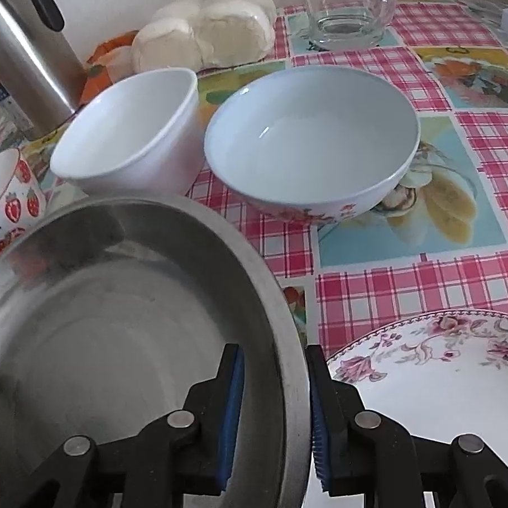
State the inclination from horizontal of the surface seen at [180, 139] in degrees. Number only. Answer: 78
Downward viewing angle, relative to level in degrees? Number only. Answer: 57
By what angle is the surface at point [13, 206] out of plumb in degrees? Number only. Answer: 12
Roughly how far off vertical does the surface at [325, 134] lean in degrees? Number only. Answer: 82
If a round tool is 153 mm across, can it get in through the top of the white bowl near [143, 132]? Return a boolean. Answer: False
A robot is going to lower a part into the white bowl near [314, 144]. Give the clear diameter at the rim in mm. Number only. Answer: 107
